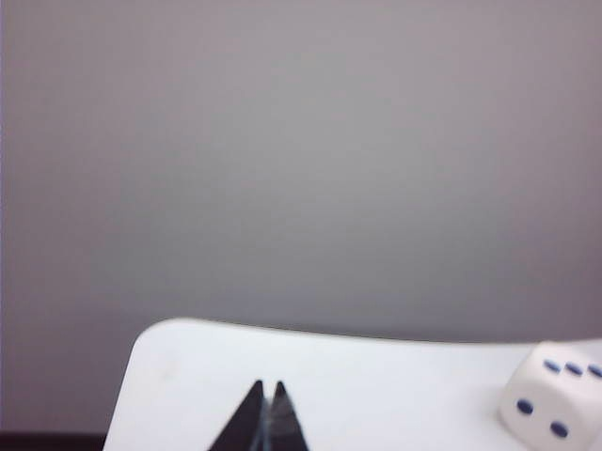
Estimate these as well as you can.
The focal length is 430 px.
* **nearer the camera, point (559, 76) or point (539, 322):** point (559, 76)
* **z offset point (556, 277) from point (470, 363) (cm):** 45.0
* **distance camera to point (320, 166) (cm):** 79.1
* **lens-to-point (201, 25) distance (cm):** 66.3
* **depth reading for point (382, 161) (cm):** 80.1
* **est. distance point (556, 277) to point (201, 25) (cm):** 90.1
